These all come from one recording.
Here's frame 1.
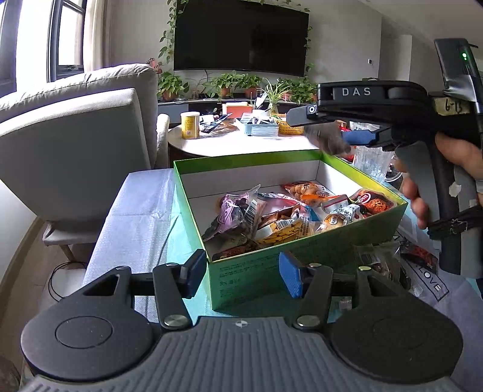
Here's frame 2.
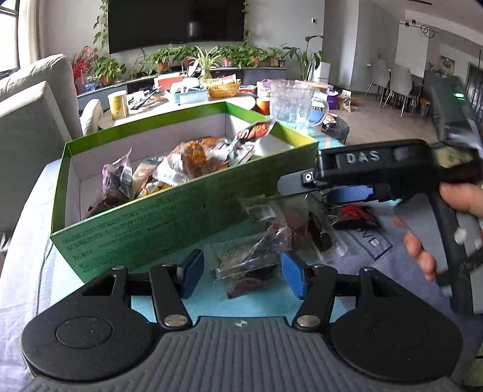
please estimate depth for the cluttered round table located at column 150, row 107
93.2 cm
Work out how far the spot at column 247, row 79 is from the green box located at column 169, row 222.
274.2 cm
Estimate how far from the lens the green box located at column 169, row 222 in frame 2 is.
17.8 cm
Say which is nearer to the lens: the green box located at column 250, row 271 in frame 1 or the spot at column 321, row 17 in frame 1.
The green box located at column 250, row 271 in frame 1
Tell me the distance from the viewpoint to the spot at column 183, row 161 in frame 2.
20.4 cm
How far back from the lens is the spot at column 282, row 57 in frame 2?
255.3 cm
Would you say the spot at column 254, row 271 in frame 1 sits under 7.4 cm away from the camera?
No
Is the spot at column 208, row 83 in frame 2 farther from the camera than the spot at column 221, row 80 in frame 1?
No
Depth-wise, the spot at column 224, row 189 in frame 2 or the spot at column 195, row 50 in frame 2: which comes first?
The spot at column 224, row 189 in frame 2
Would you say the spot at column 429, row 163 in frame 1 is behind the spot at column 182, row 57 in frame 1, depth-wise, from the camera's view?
No
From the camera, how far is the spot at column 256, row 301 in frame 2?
16.4 cm
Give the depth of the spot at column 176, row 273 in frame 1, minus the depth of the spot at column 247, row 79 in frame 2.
-236.0 cm
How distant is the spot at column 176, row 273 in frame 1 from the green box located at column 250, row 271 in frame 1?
8.9 cm
